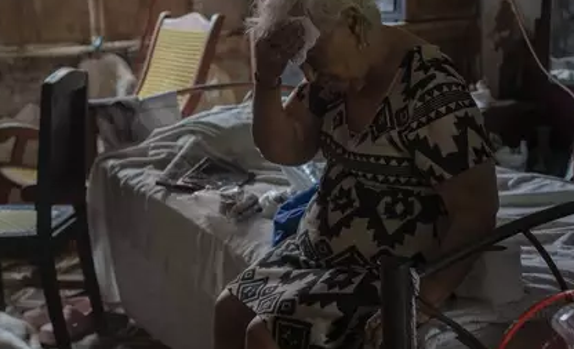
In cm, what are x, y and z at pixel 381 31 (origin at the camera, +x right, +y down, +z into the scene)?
(18, -27, 154)

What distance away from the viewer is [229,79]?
430cm

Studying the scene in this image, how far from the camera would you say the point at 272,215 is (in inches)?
84.4

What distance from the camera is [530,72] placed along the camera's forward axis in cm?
349

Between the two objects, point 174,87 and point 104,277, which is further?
point 174,87

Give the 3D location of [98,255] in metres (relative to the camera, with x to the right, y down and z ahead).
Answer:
(-0.69, 0.30, 2.93)

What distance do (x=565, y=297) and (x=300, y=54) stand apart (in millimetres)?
670

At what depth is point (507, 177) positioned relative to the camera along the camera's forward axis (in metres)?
2.40

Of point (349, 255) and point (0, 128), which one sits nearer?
point (349, 255)

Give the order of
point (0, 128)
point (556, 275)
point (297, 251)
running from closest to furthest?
point (556, 275), point (297, 251), point (0, 128)

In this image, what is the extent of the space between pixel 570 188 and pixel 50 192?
149 cm

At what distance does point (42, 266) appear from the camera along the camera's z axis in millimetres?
2376

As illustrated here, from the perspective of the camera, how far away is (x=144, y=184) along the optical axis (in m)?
2.58

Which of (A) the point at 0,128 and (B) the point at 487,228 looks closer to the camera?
(B) the point at 487,228

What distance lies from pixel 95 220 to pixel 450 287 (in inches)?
70.3

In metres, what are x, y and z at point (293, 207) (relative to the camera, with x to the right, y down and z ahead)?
(0.01, 0.08, 1.89)

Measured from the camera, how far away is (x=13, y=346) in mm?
2547

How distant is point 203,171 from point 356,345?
1.29 meters

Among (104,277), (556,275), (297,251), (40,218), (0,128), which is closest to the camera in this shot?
(556,275)

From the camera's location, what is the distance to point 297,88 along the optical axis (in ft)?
5.64

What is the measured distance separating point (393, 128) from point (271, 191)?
922mm

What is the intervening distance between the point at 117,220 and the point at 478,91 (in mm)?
1620

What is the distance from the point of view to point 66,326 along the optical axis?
8.50 ft
